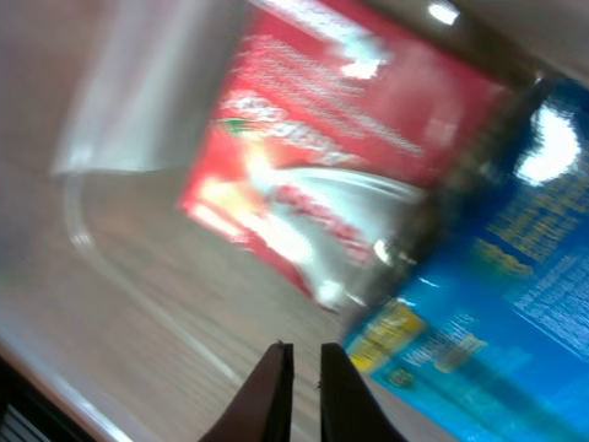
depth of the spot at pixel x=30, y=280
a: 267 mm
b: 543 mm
a
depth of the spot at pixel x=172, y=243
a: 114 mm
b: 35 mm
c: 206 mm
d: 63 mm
c
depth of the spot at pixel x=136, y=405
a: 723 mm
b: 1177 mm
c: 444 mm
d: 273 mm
d
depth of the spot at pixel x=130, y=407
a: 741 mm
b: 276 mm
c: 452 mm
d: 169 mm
b
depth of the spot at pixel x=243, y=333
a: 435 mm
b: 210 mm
b
